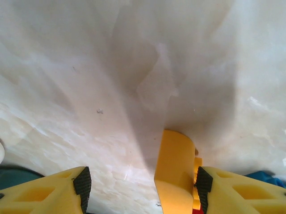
How far does the spot at pixel (57, 90) sit from the curved yellow lego @ (174, 174)?
a) 297 mm
b) 80 mm
c) 155 mm
d) 42 mm

b

How far is it from the spot at pixel (247, 112) over to the spot at pixel (194, 39)?
a) 29 mm
b) 44 mm

b

Depth of the spot at pixel (247, 112) from the viewer?
a) 148 mm
b) 82 mm
c) 25 mm
d) 46 mm

b

I want to know how far the spot at pixel (89, 124) is from the spot at pixel (48, 28).
a) 137 mm
b) 64 mm

b

